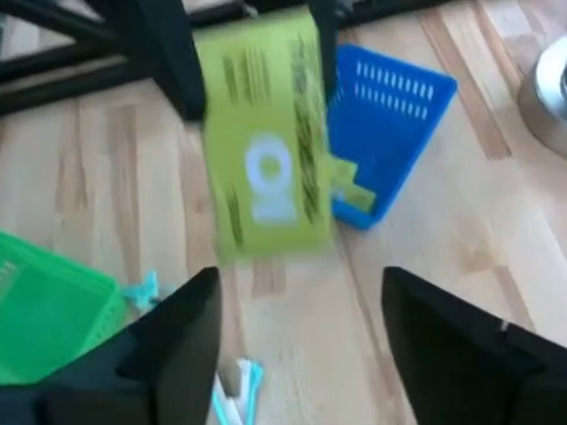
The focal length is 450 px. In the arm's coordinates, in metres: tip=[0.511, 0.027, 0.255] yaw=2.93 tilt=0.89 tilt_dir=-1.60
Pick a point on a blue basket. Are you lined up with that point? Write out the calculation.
Blue basket: pixel (392, 98)
Going straight down, the gripper lands at: (361, 409)
Gap right in the image ≈ 0.057 m
Gap up in the image ≈ 0.269 m
Image right, in the arm's axes = (cos(yaw), sin(yaw)) = (cos(2.93), sin(2.93)) = (-0.978, 0.210)
Image up, in the arm's axes = (-sin(yaw), cos(yaw)) = (-0.210, -0.978)
Move = gap right × image right + gap up × image up = 0.057 × (-0.978, 0.210) + 0.269 × (-0.210, -0.978) = (-0.112, -0.251) m
Goal = tip + move = (0.511, 0.027) + (-0.112, -0.251) = (0.399, -0.224) m
Distance to move = √((-0.112)² + (-0.251)²) = 0.275 m
Lined up (within 0.02 m)? 0.275 ≥ 0.02, so no
